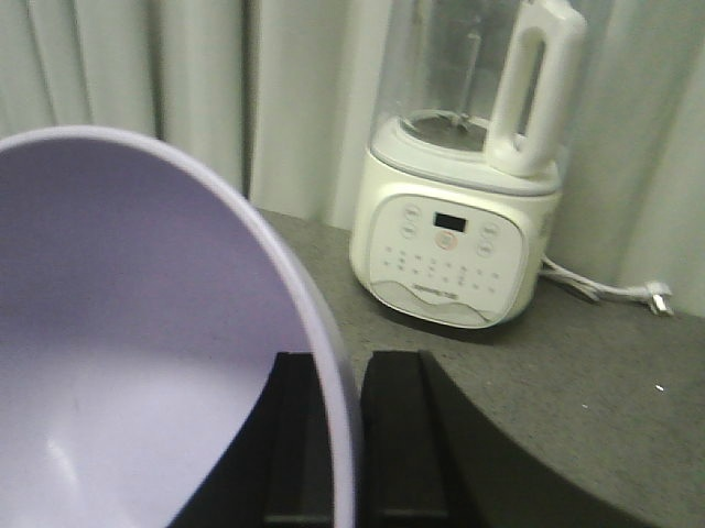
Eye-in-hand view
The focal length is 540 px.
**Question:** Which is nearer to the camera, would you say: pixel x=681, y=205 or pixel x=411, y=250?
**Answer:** pixel x=411, y=250

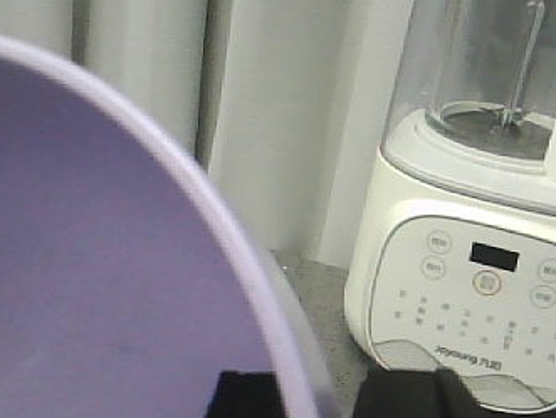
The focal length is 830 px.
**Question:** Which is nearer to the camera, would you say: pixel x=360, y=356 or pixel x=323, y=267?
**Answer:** pixel x=360, y=356

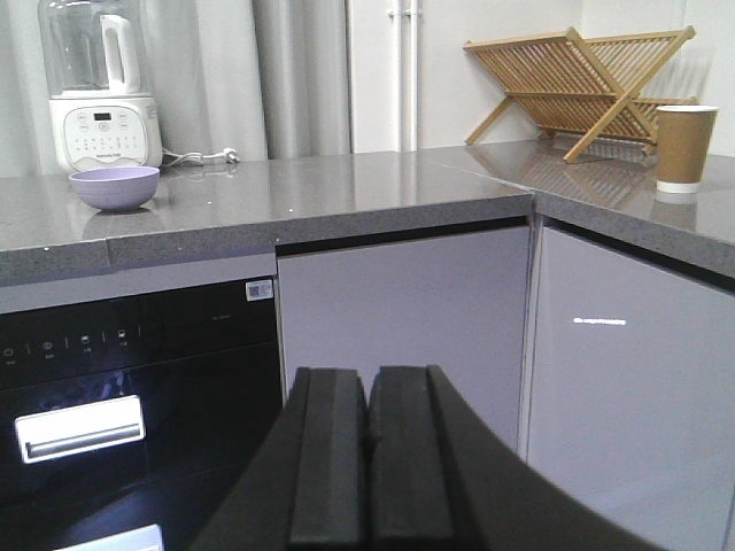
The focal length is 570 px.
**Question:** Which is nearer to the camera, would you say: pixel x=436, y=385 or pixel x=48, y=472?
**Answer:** pixel x=436, y=385

